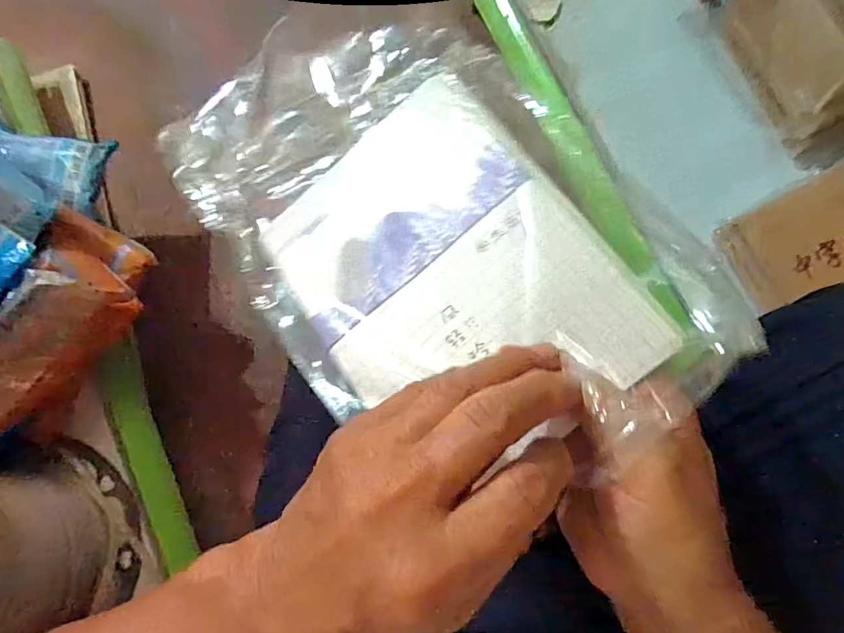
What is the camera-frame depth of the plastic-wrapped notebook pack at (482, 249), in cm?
25.9
